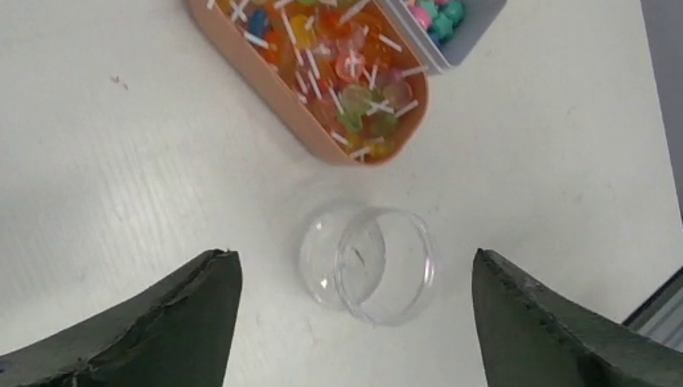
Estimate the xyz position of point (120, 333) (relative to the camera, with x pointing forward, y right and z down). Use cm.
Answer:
(8.9, -3.4, 2.2)

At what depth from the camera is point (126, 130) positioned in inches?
14.19

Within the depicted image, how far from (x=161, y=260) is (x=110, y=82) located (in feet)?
0.380

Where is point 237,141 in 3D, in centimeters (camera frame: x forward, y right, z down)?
(40.0, -7.2, -3.6)

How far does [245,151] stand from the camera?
1.324 ft

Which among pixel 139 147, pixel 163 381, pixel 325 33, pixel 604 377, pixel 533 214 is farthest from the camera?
pixel 533 214

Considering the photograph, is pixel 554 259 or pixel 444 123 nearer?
pixel 444 123

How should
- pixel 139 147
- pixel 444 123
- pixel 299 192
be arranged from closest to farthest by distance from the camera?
pixel 139 147
pixel 299 192
pixel 444 123

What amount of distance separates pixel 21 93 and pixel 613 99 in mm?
583

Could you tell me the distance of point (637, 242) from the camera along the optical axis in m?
0.668

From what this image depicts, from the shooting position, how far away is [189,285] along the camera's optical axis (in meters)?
0.113

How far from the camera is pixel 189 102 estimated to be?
0.382 m

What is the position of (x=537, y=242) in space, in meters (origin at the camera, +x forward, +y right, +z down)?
(0.571, 0.197, 0.049)

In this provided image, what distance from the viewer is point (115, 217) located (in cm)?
35.7

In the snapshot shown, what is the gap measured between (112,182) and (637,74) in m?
0.596

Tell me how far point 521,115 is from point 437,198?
5.34 inches

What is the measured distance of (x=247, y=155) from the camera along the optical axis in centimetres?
40.4

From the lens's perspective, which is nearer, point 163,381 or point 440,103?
point 163,381

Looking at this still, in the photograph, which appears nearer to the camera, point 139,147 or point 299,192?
point 139,147

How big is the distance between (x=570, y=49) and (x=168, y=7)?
16.55 inches

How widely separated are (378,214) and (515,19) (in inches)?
9.87

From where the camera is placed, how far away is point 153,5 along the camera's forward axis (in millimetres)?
369

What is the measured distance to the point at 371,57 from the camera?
16.61 inches
